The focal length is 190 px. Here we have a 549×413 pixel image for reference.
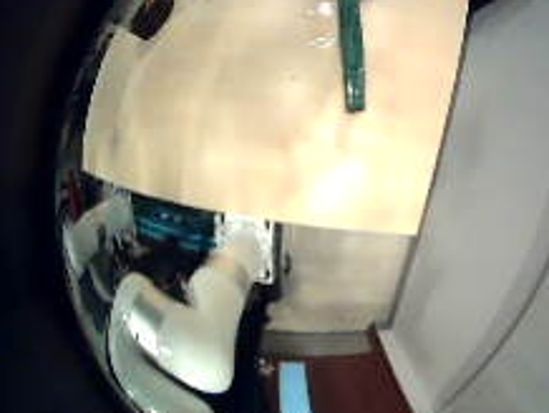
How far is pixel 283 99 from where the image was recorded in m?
0.325

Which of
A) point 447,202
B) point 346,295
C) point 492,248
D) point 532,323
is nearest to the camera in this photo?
point 532,323

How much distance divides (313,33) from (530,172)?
788 millimetres

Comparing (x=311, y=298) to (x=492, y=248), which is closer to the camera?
(x=492, y=248)

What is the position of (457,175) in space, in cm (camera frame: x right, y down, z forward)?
(85.4, -15.6, 60.9)

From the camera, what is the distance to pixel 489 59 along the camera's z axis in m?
0.326

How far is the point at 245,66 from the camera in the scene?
32.7cm

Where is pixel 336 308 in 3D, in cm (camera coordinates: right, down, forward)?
(37.7, 76.6, 130.9)

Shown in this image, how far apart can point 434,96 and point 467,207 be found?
2.157 ft

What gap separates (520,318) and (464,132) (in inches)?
36.54

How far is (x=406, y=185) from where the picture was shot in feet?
1.022

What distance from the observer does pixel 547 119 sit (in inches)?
4.02

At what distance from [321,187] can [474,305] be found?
2.714ft

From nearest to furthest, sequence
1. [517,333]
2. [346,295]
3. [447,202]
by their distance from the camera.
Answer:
[517,333]
[447,202]
[346,295]

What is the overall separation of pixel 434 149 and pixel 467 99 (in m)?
0.807

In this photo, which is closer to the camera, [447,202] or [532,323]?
[532,323]

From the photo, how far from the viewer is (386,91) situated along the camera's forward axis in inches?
10.66

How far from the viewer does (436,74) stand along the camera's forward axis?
0.226 m

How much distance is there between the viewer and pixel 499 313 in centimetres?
28.8

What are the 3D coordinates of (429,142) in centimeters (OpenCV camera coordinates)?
(28.9, -13.4, 27.3)

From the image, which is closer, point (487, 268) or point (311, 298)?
point (487, 268)

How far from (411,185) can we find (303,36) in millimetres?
366

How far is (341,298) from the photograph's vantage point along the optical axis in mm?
1266
